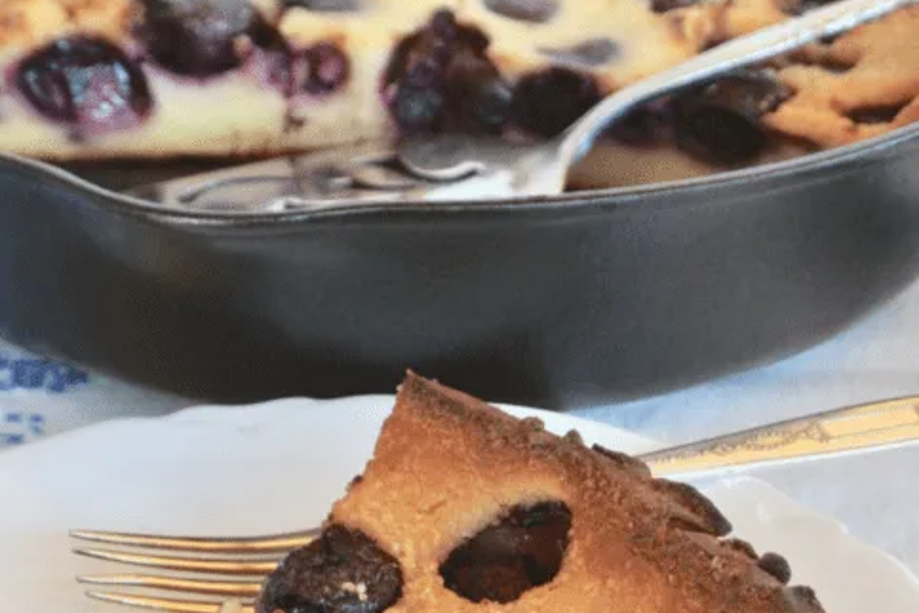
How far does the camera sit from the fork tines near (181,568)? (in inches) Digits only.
16.0
